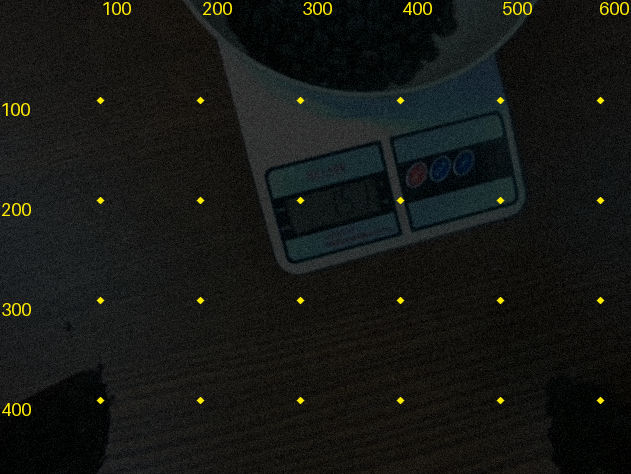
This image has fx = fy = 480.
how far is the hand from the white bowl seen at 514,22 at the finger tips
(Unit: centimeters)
17.0
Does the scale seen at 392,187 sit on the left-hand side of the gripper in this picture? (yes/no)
no
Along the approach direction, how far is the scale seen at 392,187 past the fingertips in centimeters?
18.6
